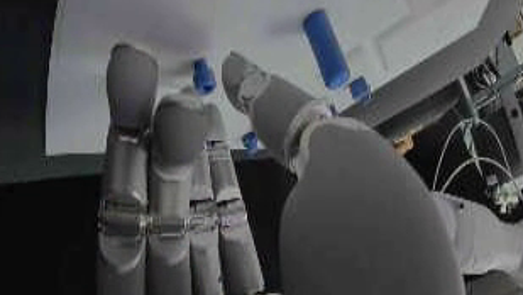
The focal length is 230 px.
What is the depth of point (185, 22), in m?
0.105
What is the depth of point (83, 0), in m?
0.067
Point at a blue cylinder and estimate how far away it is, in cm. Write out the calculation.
Pixel: (329, 55)
Endpoints: (312, 12), (340, 86)
Size in the image = √((340 − 312)² + (86 − 12)²) = 79 px
Actual size ≈ 4.2 cm
Distance from the camera = focal length × actual size / size in the image = 230 × 4.2 / 79 = 12.2 cm
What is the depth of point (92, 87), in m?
0.112
